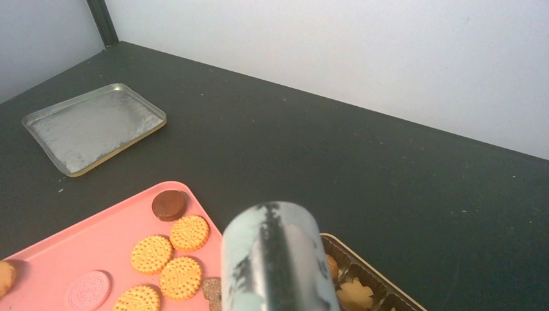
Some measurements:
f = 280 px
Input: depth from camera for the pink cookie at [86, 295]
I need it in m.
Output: 0.302 metres
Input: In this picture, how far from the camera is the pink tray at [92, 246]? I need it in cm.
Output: 34.5 centimetres
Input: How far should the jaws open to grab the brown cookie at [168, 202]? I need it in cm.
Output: 4.3 centimetres
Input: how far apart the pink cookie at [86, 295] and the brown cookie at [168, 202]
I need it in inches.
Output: 5.2 inches
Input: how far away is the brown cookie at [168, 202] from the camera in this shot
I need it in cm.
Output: 37.5 centimetres
